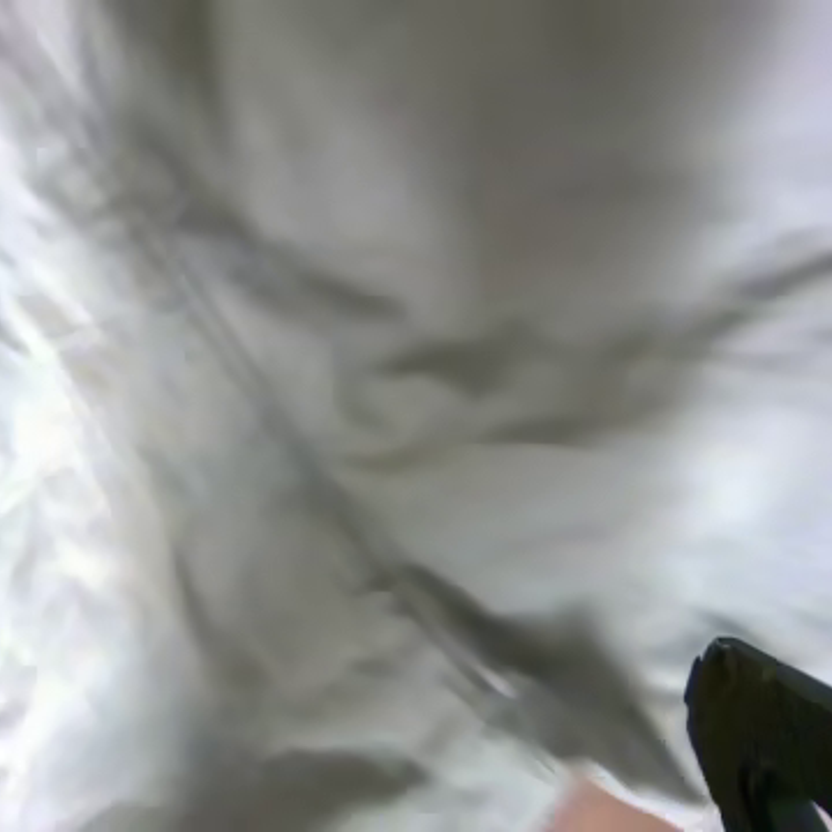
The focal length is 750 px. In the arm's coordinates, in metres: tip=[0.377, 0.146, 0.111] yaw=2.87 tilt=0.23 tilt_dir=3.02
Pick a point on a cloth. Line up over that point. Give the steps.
Cloth: at (324, 366)
Where the gripper would land: (231, 356)
Gap right in the image ≈ 0.026 m
Gap up in the image ≈ -0.005 m
Image right, in the arm's axes = (cos(yaw), sin(yaw)) = (cos(2.87), sin(2.87)) = (-0.963, 0.268)
Image up, in the arm's axes = (-sin(yaw), cos(yaw)) = (-0.268, -0.963)
Move = gap right × image right + gap up × image up = 0.026 × (-0.963, 0.268) + (-0.005) × (-0.268, -0.963) = (-0.024, 0.012) m
Target = tip + move = (0.377, 0.146) + (-0.024, 0.012) = (0.353, 0.158) m
Length of the move = √((-0.024)² + 0.012²) = 0.027 m
Lined up to begin with (within 0.02 m)? 0.027 ≥ 0.02, so no
